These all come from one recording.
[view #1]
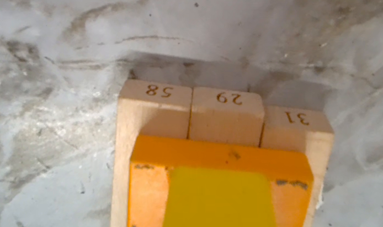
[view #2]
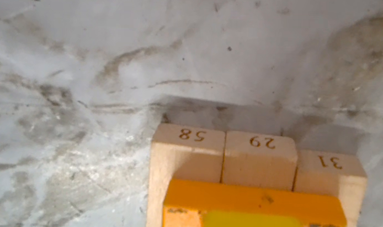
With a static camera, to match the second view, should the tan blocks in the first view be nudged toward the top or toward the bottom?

toward the bottom

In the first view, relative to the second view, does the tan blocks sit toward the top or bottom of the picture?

top

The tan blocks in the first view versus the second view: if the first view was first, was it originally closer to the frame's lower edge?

no

